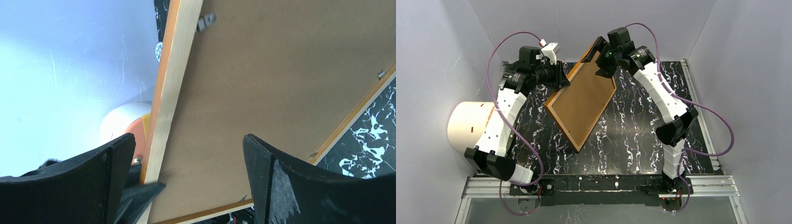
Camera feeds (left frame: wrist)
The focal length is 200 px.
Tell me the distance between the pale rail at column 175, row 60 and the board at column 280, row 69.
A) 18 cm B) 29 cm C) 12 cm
C) 12 cm
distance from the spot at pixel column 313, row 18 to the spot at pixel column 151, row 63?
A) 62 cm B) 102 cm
A) 62 cm
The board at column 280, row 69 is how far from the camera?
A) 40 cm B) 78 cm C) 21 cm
C) 21 cm
